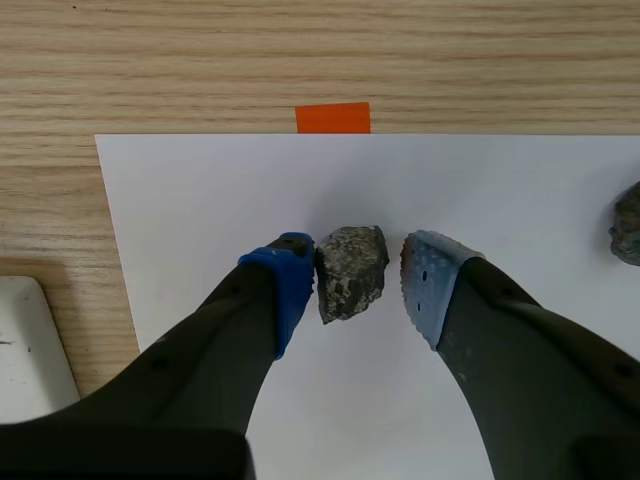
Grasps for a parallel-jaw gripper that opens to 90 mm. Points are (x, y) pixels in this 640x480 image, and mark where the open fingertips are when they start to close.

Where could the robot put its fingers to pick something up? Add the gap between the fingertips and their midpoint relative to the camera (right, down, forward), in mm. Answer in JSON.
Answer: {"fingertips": [[290, 280], [398, 288]], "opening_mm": 35, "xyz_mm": [7, 12, 127]}

